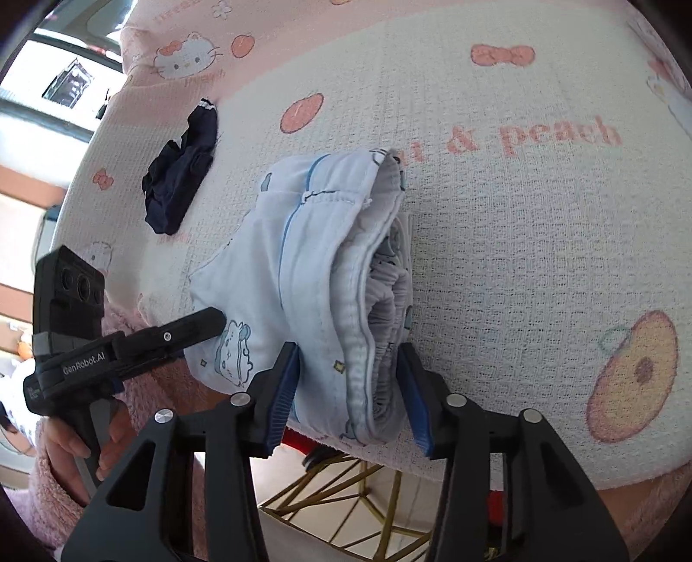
1. Compute the depth of the crumpled dark navy garment seen at (181, 181) in camera coordinates. Tell me briefly. Answer "absent" if you can't see it.
Around 11.4 inches.
2. How far into the scene is the spot at pixel (283, 387), counting from the camera? Tell me briefly.
Close to 3.3 inches.
3. Quick one: depth of the spot at pixel (367, 374)? Tell me briefly.
About 3.6 inches from the camera.
